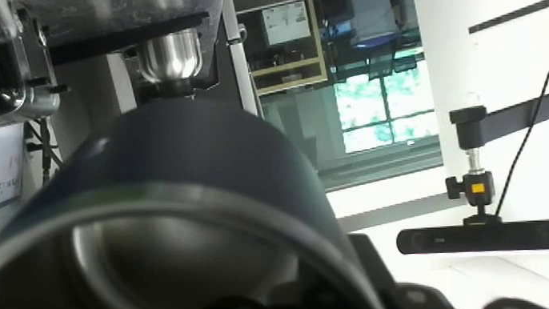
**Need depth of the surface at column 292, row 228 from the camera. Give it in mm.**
That's 108 mm.

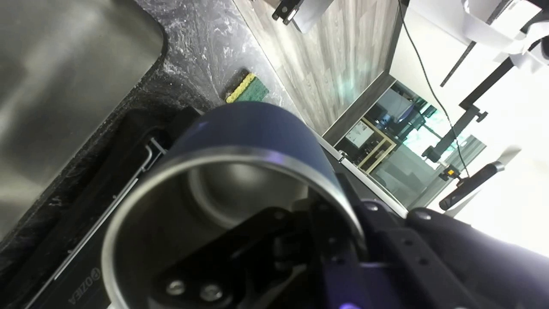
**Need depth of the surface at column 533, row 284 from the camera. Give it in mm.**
That's 89 mm.

